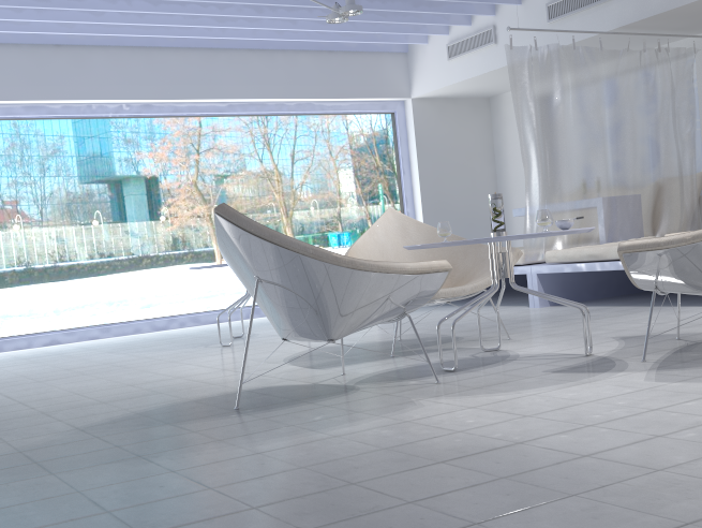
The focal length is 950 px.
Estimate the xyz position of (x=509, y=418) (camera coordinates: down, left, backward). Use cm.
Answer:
(46, -47, -279)

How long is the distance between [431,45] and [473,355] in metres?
5.55

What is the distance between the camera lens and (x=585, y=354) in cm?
394

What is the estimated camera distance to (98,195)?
9869mm

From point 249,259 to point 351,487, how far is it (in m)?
1.52

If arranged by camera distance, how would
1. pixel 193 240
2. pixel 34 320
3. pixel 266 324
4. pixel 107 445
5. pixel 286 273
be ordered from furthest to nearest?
pixel 193 240 → pixel 34 320 → pixel 266 324 → pixel 286 273 → pixel 107 445

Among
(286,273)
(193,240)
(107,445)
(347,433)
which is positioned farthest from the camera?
(193,240)

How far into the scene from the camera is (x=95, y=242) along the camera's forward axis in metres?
9.84

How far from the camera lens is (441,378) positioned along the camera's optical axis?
3749mm

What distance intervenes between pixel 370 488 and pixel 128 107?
6.82 m

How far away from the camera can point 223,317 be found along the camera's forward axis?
8736mm

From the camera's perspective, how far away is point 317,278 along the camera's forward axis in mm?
3387

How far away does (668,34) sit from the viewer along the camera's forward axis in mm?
7522

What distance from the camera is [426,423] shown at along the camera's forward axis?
2836 millimetres

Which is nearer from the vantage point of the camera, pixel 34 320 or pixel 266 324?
pixel 266 324

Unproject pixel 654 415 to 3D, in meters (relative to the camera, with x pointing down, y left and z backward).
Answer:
(0.42, -0.84, -2.60)

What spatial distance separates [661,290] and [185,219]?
286 inches

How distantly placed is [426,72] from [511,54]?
272 cm

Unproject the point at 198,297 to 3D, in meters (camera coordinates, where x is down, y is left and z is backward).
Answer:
(0.37, 1.65, -10.35)

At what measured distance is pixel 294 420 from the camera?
3.13 m

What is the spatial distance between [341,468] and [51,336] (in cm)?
614

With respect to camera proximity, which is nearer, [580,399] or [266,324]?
[580,399]

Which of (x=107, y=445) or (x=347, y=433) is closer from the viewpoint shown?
(x=347, y=433)
